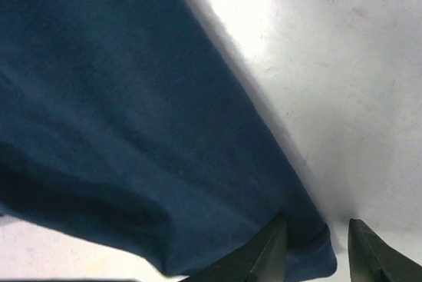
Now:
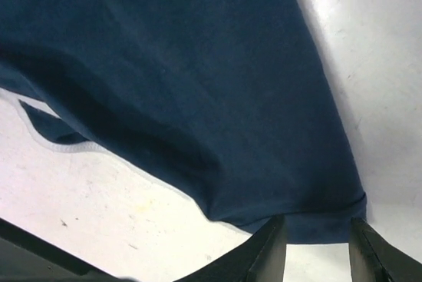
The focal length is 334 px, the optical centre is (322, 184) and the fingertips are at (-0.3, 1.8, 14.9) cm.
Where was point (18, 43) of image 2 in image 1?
out of view
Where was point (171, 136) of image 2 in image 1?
[108, 195]
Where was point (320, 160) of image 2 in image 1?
[273, 201]
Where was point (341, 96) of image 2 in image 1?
[283, 134]
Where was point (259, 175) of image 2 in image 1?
[213, 221]
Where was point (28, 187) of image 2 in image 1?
out of view
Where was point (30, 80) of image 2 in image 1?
out of view
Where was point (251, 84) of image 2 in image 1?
[184, 133]
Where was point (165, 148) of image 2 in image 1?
[104, 209]
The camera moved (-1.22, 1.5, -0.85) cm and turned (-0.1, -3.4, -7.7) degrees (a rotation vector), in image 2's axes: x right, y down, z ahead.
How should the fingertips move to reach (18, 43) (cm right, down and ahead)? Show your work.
Match in image 1: out of view, so can't triangulate
Depth by eye ≈ 14.1 cm
Right of the camera ≈ -13.0 cm
Down from the camera ≈ -6.0 cm
From the fingertips = (right, down, depth) - fingertips = (-13.0, -6.0, 14.1) - (-0.3, 1.8, 14.9) = (-12.7, -7.8, -0.8) cm
Between the fingers? no
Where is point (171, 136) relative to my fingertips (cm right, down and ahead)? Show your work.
Match in image 1: (108, 195)
Lens distortion: small
Without the rotation = (108, 195) rotated by (0.1, 3.4, 7.7) degrees = (135, 168)
Disparity in x = 135 - 171 = -36 px
Pixels from centre = 135 - 322 = -187 px
Depth = (focal length · move right - pixels from centre · move ahead) / disparity = (334 · (-1.22) - (-187) · (-0.85)) / (-36) = (-407.48 - 158.95) / (-36) = -566.43 / (-36) = 15.7 cm
Right of the camera = (x - centre x) · depth / focal length = (171 - 322) · 15.7 / 334 = -7.1 cm
Down from the camera = (y - centre y) · depth / focal length = (136 - 184) · 15.7 / 334 = -2.3 cm
From the fingertips = (right, down, depth) - fingertips = (-7.1, -2.3, 15.7) - (-0.3, 1.8, 14.9) = (-6.8, -4.1, 0.8) cm
Between the fingers? no
